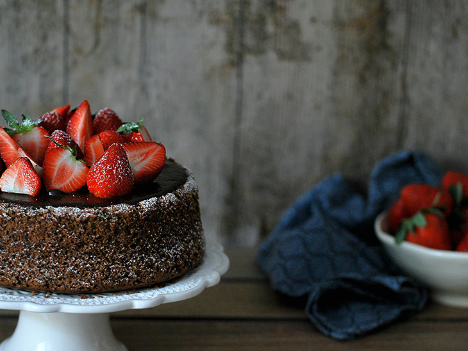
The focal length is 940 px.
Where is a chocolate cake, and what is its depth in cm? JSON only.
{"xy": [64, 234], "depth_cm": 65.3}
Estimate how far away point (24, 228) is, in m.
0.65
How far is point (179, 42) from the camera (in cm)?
97.1
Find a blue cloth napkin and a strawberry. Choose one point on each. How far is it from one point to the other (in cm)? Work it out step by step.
Blue cloth napkin: pixel (346, 251), depth ≈ 90.6 cm
Strawberry: pixel (27, 135), depth ≈ 71.0 cm
Gap in the image plane ≈ 29.4 cm
Depth gap = 90.6 − 71.0 = 19.6 cm
Straight-line distance = √(gap in the image plane² + depth gap²) = √(29.4² + 19.6²) = 35.3 cm
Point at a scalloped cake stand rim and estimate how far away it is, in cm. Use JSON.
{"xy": [58, 300], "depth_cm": 64.4}
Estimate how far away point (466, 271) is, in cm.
83.5
